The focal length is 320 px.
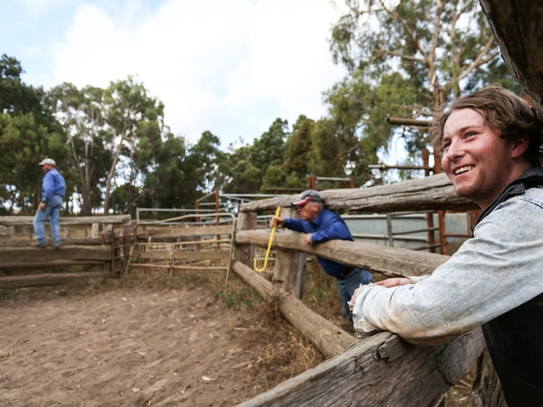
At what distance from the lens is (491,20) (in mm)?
602

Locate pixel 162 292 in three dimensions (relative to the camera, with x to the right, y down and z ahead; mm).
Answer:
(-2043, 1685, 6116)

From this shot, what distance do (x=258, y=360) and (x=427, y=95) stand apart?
1698cm

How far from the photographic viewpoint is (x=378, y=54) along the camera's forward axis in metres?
17.5

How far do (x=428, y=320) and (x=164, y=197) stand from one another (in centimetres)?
3175

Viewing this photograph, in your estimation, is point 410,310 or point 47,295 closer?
point 410,310

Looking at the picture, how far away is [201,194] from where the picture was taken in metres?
32.6

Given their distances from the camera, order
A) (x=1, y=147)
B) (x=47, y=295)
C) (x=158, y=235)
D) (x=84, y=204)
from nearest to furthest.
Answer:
(x=47, y=295) → (x=158, y=235) → (x=1, y=147) → (x=84, y=204)

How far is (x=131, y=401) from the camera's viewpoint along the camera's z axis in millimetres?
2495

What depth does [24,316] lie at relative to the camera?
487 centimetres

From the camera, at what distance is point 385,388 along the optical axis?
864mm

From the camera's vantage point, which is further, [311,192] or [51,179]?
[51,179]

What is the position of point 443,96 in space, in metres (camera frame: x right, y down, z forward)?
(8.54, -5.33, 15.20)

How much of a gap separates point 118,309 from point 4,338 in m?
1.39

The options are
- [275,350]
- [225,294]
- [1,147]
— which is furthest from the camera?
[1,147]

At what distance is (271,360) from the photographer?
292 centimetres

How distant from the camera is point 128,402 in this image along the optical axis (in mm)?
2475

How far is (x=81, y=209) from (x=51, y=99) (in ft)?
31.3

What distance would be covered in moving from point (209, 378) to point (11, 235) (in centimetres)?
715

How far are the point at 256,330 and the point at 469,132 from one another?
317cm

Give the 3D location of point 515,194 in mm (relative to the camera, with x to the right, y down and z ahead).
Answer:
(658, -25, 801)

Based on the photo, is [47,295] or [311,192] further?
[47,295]

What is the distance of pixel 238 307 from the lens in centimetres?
450
